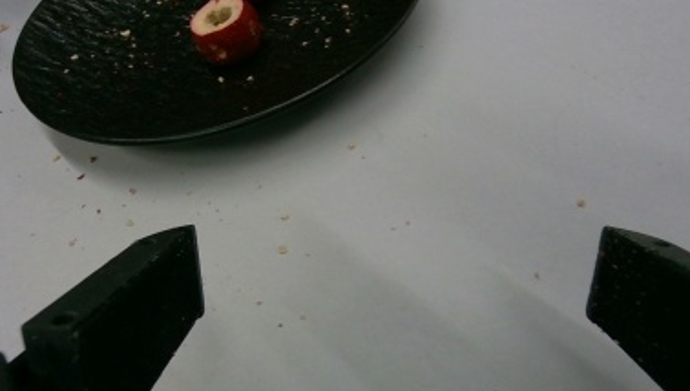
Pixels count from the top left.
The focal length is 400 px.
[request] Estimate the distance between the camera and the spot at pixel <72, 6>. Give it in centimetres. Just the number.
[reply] 22.5
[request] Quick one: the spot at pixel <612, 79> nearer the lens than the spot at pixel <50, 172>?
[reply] yes
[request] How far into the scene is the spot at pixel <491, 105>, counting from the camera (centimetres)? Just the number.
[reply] 15.9
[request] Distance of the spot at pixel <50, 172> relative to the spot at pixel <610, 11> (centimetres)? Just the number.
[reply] 26.4
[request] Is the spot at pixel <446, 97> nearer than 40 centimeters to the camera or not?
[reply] yes
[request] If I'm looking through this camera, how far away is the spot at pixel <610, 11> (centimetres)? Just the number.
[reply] 17.6
